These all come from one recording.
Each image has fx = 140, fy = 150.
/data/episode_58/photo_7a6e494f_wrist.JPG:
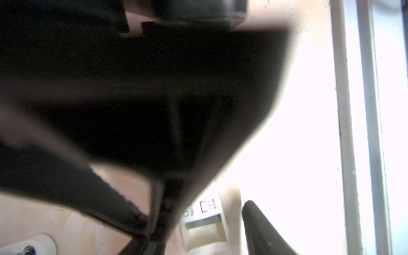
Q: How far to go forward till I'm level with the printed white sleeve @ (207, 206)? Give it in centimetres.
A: ~0.6 cm
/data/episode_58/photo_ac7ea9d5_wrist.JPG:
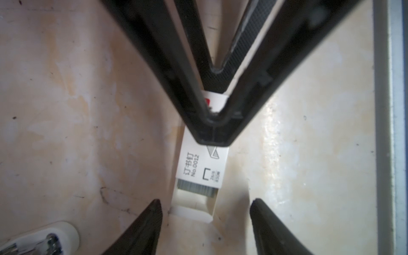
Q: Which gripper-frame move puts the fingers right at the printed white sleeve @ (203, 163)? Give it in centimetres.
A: Left 0.1 cm, up 2.7 cm and forward 1.0 cm
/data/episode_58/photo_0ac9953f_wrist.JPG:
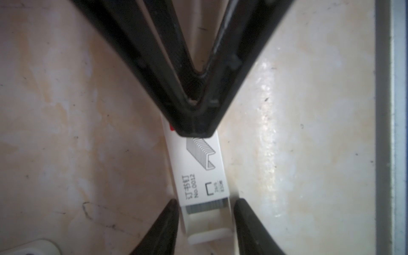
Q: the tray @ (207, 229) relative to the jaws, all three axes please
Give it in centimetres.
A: Right 0.1 cm, down 0.9 cm and back 0.7 cm
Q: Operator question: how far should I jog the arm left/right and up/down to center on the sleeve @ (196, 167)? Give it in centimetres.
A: Left 0.5 cm and up 3.0 cm
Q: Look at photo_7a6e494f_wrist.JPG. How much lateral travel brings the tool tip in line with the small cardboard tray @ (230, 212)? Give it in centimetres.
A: Right 1.8 cm
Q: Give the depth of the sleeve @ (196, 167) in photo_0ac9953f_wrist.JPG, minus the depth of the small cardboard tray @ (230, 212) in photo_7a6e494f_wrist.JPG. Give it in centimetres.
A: -2.2 cm
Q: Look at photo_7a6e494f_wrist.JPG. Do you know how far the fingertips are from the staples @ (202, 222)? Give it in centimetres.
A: ~1.5 cm
